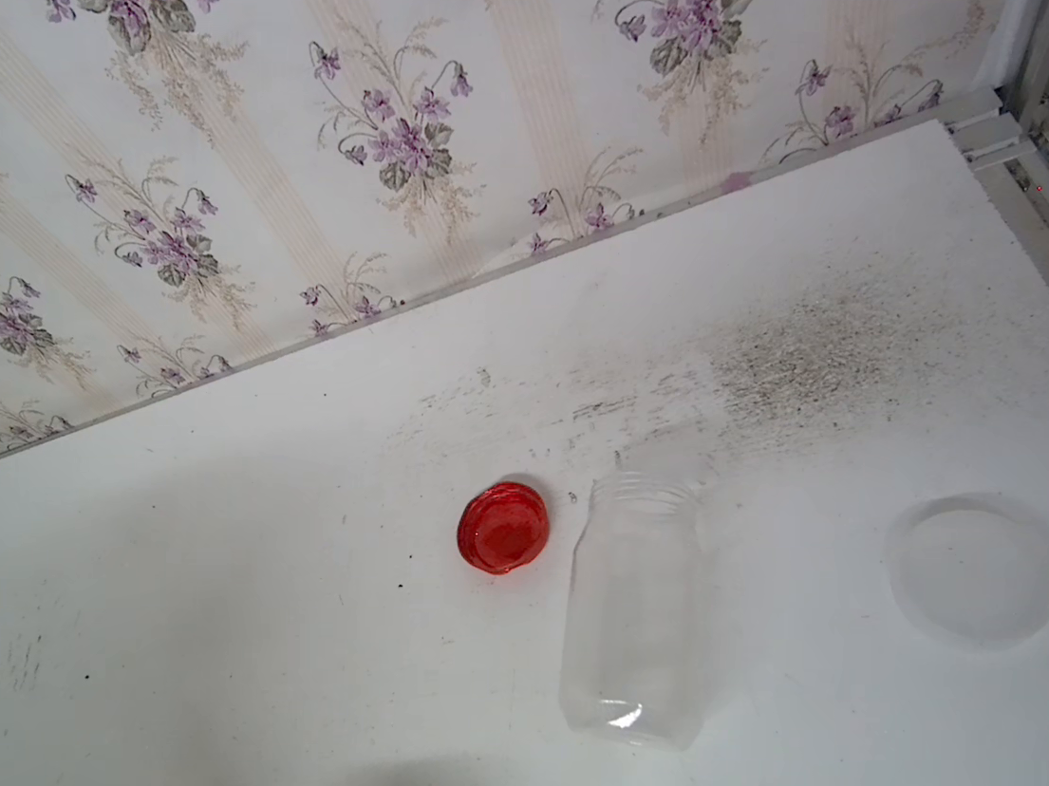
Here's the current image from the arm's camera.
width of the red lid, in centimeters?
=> Around 6.5 centimeters, I'd say.
